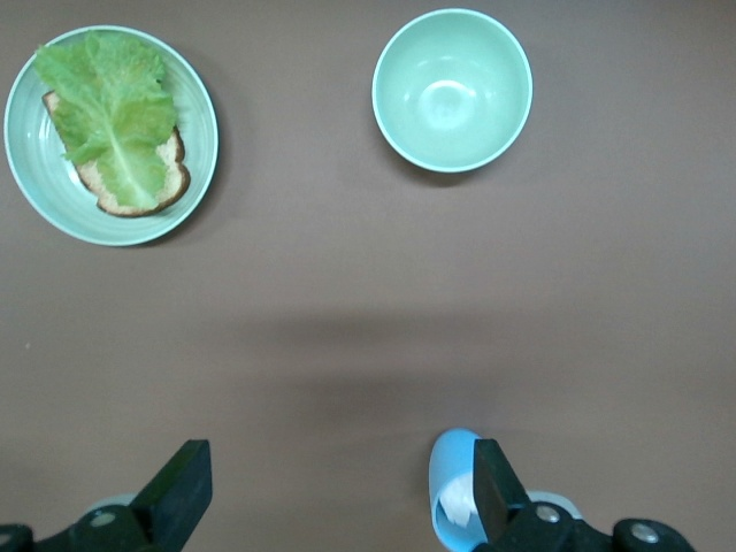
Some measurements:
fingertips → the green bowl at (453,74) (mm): 364
